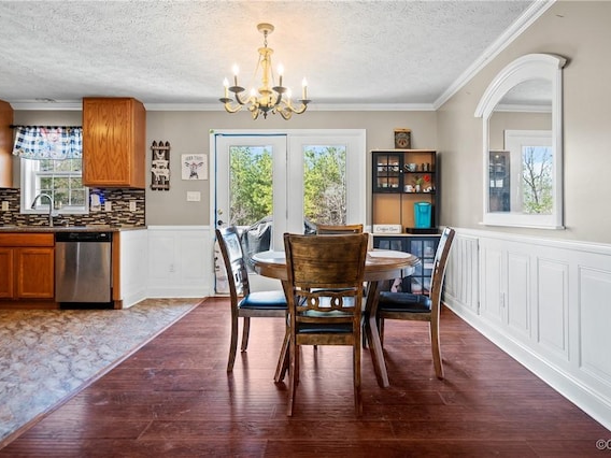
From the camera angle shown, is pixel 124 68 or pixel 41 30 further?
pixel 124 68

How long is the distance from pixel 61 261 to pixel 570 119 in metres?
4.70

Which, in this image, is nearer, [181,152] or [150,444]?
[150,444]

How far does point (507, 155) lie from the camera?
2.82 meters

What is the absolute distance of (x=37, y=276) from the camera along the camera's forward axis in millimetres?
4189

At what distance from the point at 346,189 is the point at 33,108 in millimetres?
3970

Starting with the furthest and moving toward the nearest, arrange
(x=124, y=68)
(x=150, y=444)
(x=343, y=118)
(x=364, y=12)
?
(x=343, y=118), (x=124, y=68), (x=364, y=12), (x=150, y=444)

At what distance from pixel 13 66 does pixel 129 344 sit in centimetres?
281

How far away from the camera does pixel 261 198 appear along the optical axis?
4.72m

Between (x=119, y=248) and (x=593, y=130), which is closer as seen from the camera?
(x=593, y=130)

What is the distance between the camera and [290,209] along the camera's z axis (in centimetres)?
470

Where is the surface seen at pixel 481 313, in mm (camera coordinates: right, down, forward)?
(1535, 735, 3261)

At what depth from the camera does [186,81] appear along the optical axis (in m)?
3.93

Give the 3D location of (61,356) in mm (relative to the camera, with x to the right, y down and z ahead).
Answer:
(-1758, 921, 2820)

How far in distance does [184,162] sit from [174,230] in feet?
2.79

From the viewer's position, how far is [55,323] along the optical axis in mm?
3713

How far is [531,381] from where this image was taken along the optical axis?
2.29m

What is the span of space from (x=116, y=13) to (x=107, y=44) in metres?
0.58

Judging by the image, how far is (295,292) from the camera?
196 centimetres

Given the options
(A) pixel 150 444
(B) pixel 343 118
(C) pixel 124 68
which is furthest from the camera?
(B) pixel 343 118

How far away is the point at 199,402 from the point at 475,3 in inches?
116

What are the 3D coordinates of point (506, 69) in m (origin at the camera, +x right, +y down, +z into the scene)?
(1.50, -1.19, 2.79)

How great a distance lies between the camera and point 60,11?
8.73 feet
